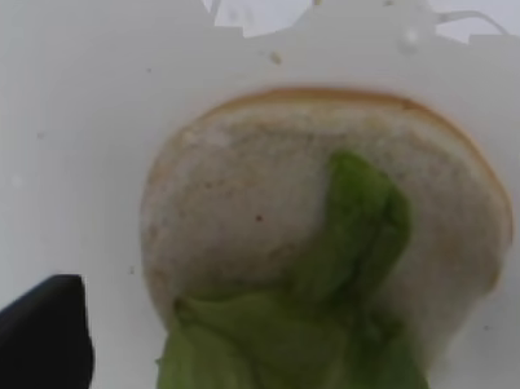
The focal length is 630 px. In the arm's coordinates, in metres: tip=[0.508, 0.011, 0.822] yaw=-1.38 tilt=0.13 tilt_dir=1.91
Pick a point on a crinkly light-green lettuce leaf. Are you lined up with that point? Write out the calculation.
Crinkly light-green lettuce leaf: pixel (314, 371)
Spot straight below the gripper: (321, 261)
Error right in the picture: about 0.000 m
Error up in the picture: about -0.021 m
Picture right, in the arm's axes = (cos(yaw), sin(yaw)) = (cos(-1.38), sin(-1.38)) = (0.190, -0.982)
Picture up, in the arm's axes = (-sin(yaw), cos(yaw)) = (0.982, 0.190)
Move = error right * picture right + error up * picture up = 0.000 * (0.190, -0.982) + (-0.021) * (0.982, 0.190) = (-0.021, -0.004) m
New position = tip + move = (0.508, 0.011) + (-0.021, -0.004) = (0.487, 0.007) m
Distance to move = sqrt((-0.021)^2 + (-0.004)^2) = 0.021 m
Lined up (within 0.02 m)? 0.021 >= 0.02, so no
